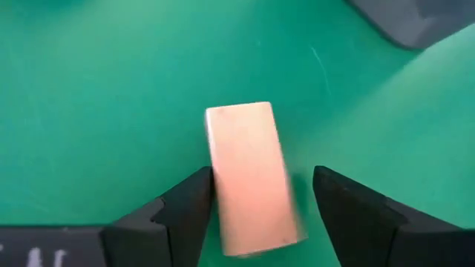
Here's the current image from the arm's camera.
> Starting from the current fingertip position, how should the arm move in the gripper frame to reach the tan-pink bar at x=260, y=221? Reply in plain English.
Shift 0.2 centimetres to the left, 1.0 centimetres down and 1.9 centimetres back.
